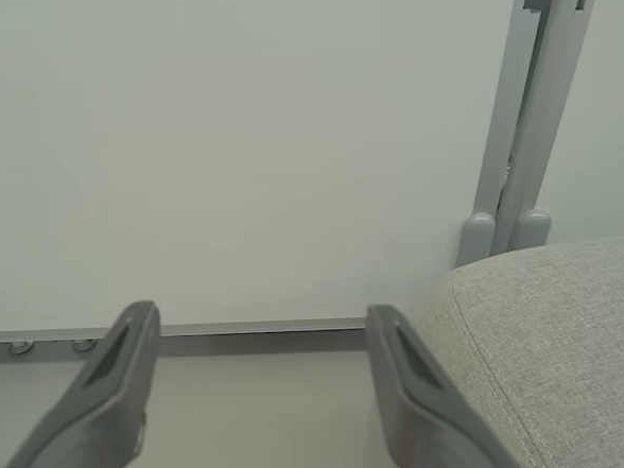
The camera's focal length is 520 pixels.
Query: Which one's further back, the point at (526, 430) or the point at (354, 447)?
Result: the point at (354, 447)
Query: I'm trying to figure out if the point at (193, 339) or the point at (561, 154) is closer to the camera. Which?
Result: the point at (561, 154)
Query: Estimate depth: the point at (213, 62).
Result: 569 millimeters
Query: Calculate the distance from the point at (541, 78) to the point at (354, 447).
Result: 486 millimeters
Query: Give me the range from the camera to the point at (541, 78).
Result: 626 millimeters
